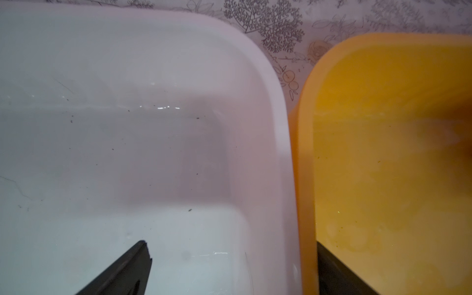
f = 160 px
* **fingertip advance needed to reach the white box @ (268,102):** 2.6 centimetres
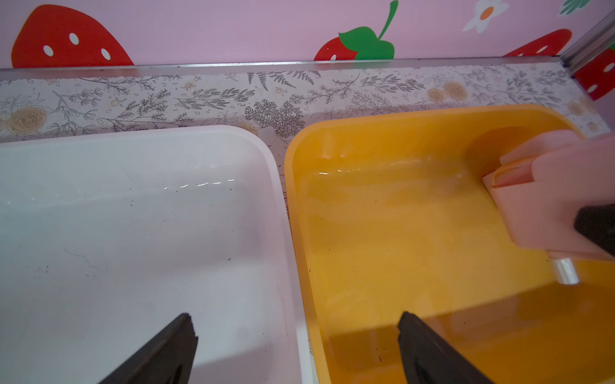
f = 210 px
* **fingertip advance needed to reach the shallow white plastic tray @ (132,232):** 12.5 centimetres
